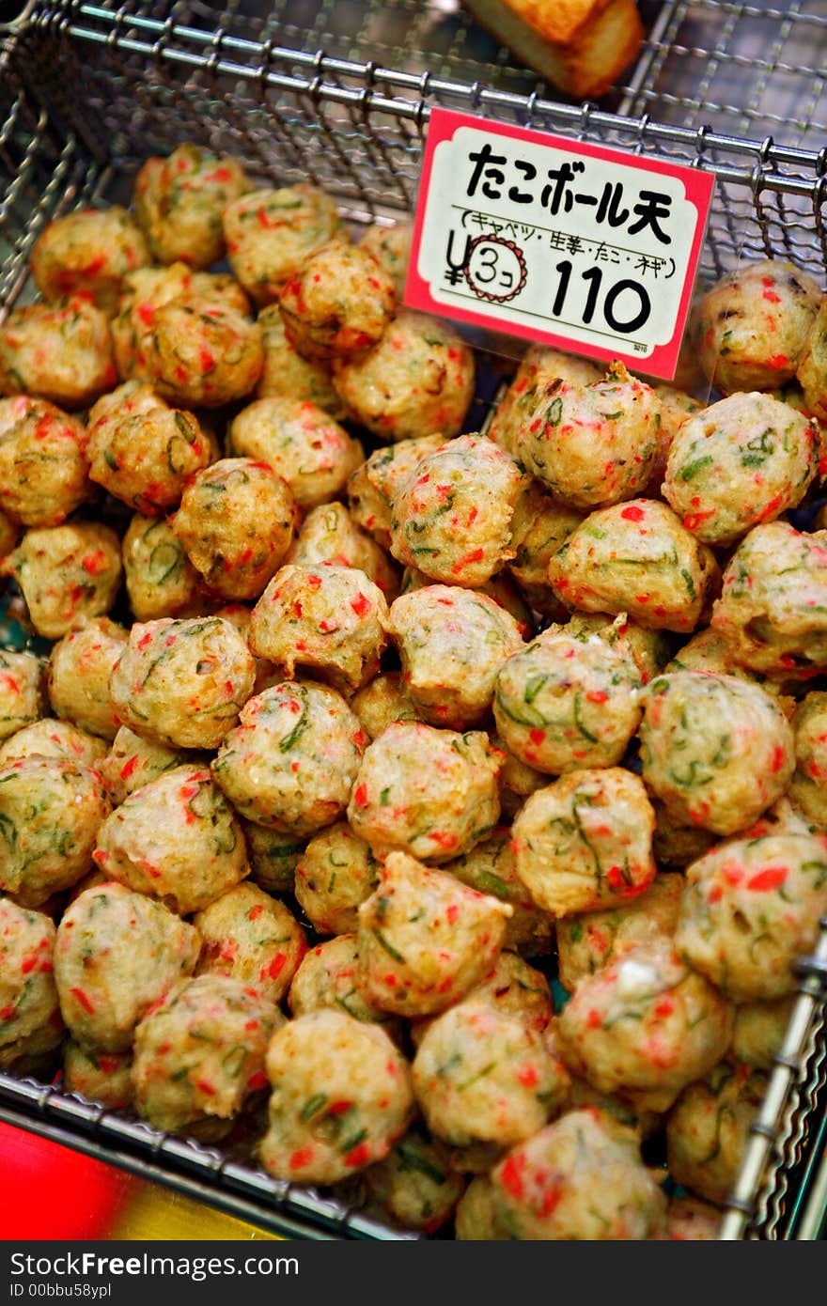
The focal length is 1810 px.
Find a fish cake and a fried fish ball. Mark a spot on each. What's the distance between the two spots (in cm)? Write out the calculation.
Fish cake: at (645, 1025), depth ~ 47.3 cm
Fried fish ball: at (576, 1184), depth ~ 45.6 cm
Gap in the image plane ~ 4.1 cm
Depth gap = 47.3 - 45.6 = 1.7 cm
Total distance = sqrt(gap in the image plane**2 + depth gap**2) = sqrt(4.1**2 + 1.7**2) = 4.4 cm
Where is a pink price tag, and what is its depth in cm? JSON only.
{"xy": [556, 240], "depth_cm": 58.8}
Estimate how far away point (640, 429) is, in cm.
55.2
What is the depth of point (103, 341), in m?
0.665
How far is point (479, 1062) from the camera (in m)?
0.479
